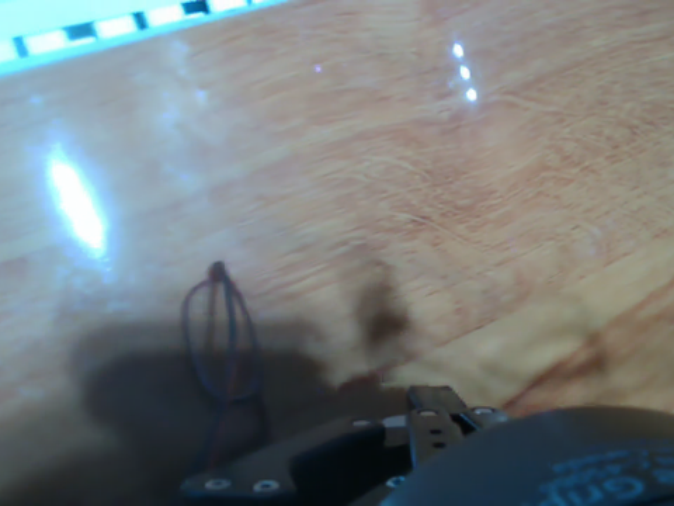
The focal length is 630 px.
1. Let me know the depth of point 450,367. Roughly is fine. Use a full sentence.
In this image, the depth of point 450,367 is roughly 12 inches.
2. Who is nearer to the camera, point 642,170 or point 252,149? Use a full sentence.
Comparing how far point 642,170 and point 252,149 are from the camera, the nearer is point 252,149.
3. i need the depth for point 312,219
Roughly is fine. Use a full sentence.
The depth of point 312,219 is 11 inches.
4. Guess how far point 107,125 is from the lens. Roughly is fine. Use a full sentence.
Point 107,125 lies at roughly 10 inches from the camera.
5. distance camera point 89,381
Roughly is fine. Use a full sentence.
From where the picture was taken, point 89,381 is about 9 inches away.
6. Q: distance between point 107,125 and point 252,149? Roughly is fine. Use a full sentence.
Taking depth into account, point 107,125 and point 252,149 are 2 inches apart.
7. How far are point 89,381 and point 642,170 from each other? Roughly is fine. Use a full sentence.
The direct distance between point 89,381 and point 642,170 works out to 11 inches.
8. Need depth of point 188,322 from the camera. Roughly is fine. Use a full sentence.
The scene depth at point 188,322 is 10 inches.
